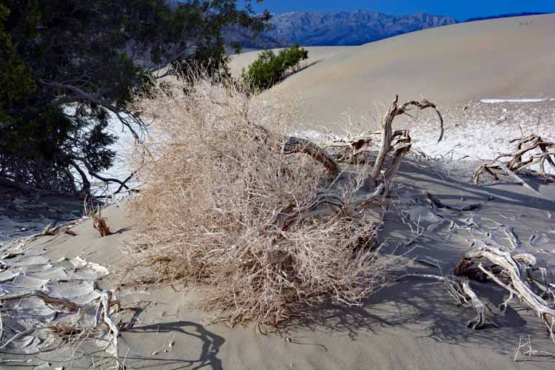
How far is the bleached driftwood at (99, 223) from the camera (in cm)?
462.1
